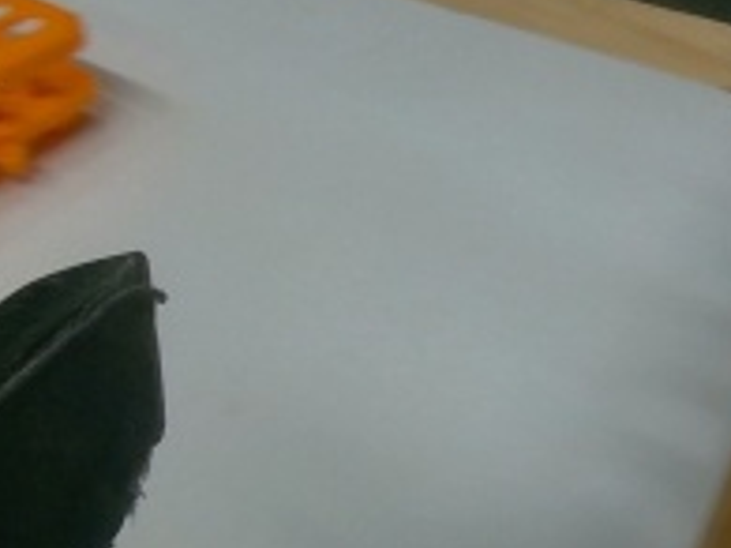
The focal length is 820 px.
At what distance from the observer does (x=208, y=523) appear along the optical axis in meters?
0.230

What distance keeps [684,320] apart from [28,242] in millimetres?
238

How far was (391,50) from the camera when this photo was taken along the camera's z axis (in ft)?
1.299

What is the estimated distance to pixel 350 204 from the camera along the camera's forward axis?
12.49 inches

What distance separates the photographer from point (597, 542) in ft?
0.695

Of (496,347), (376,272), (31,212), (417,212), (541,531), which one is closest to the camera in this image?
(541,531)

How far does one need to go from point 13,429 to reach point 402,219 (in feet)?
0.813

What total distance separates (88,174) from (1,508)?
299 millimetres

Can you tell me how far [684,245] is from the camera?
0.284 m

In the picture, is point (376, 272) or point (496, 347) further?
point (376, 272)

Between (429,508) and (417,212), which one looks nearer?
(429,508)

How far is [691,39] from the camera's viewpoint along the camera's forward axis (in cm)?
42.0

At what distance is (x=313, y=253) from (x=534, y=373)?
0.309ft

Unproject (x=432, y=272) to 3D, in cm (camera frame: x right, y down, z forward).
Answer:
(2.5, -0.1, 28.8)

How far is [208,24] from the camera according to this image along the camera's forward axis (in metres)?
0.430

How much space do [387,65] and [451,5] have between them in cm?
10.6

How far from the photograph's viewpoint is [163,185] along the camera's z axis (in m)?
0.337

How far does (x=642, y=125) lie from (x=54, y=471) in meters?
0.312

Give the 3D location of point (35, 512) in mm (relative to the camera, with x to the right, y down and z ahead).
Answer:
(-26, 19, 70)

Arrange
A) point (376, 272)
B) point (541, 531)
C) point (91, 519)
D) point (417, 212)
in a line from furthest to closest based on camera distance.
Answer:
point (417, 212), point (376, 272), point (541, 531), point (91, 519)

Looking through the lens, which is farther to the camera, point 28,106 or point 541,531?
point 28,106

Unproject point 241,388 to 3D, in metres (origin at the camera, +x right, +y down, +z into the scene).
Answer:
(-0.037, 0.035, 0.261)

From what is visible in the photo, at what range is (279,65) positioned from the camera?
1.295ft
